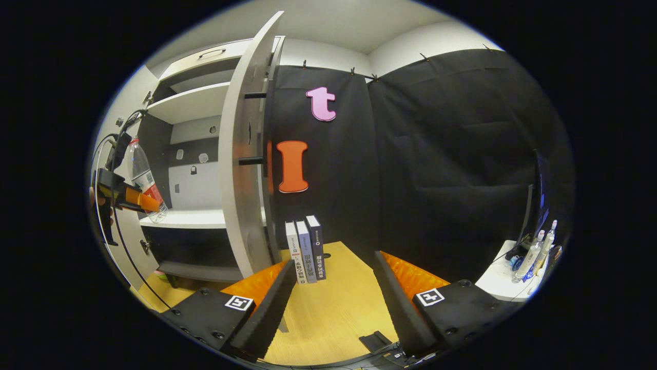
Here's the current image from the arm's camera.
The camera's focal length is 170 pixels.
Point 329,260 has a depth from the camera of 649 millimeters.
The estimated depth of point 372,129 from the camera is 928 millimeters.
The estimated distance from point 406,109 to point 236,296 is 1047 millimeters.
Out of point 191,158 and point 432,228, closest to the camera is point 191,158.
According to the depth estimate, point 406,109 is 769 millimeters from the camera.
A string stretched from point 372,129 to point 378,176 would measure 333 millimeters.
